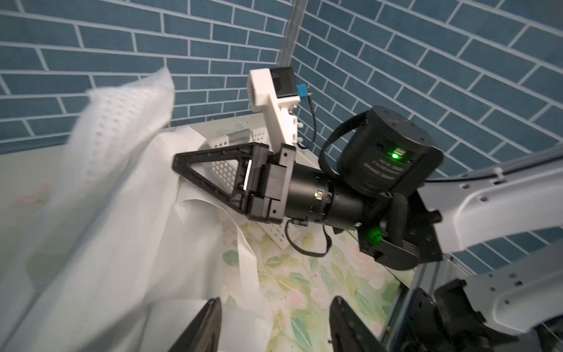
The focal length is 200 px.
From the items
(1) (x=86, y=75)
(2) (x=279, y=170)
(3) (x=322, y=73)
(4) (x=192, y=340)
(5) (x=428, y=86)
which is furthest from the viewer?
(3) (x=322, y=73)

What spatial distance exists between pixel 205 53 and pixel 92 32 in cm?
25.2

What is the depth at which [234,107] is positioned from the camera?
766 mm

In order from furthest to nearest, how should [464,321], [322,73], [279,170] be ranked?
[322,73]
[464,321]
[279,170]

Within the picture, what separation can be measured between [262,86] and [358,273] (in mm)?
439

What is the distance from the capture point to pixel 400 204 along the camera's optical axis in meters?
0.178

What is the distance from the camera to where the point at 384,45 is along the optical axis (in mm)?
555

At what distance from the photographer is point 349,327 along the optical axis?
0.239ft

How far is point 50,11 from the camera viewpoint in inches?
13.40

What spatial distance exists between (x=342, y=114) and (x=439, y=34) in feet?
0.958

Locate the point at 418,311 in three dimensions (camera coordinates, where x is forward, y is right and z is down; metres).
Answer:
(0.406, 0.297, 0.238)

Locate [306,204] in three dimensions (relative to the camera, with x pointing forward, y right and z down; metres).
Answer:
(0.189, 0.030, 0.015)

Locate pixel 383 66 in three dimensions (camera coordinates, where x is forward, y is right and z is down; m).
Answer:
(0.574, 0.316, -0.333)

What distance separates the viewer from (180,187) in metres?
0.177

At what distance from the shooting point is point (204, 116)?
69.3 centimetres

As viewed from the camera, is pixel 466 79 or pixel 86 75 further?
pixel 466 79

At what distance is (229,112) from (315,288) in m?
0.643

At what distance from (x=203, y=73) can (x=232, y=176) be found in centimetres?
54.3

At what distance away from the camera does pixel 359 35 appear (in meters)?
0.589

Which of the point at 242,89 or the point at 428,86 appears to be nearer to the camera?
the point at 428,86

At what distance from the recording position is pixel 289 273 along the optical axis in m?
0.406

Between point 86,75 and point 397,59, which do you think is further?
point 397,59

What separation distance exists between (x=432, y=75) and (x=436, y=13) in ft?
0.413
